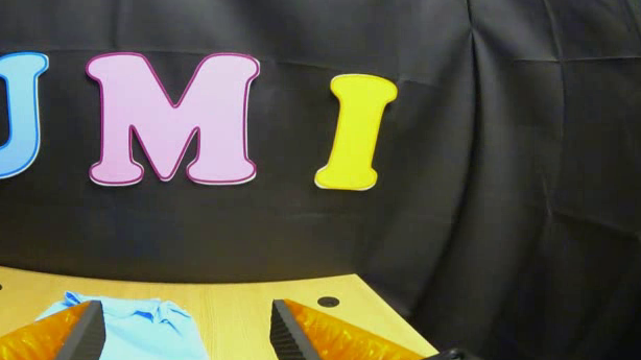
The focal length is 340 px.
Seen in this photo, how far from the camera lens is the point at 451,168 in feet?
3.087

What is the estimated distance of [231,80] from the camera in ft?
2.163

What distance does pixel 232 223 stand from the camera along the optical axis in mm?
758

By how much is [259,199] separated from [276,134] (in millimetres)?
174

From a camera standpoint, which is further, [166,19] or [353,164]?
[353,164]

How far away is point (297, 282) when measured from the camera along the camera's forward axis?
0.870 m

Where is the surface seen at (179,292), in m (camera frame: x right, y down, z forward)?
(-0.324, 0.325, 0.733)

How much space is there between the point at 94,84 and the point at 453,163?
0.958 metres

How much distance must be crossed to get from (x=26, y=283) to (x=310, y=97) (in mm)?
896

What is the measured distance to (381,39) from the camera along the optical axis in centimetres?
78.7

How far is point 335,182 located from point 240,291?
1.253 feet

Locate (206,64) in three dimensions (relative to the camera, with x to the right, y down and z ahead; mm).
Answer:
(-225, -276, 629)

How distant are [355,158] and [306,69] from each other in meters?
0.262

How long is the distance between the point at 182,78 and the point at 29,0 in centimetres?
43.2

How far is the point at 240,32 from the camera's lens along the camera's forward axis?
2.133 ft

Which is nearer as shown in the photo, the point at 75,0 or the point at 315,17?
the point at 75,0

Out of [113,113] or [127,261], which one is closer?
[113,113]

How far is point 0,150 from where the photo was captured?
47.3 centimetres

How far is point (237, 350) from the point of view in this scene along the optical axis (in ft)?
1.808

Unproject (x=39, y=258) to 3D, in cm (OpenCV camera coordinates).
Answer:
(-68.9, 25.6, 61.2)

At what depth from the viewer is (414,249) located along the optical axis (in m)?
0.973
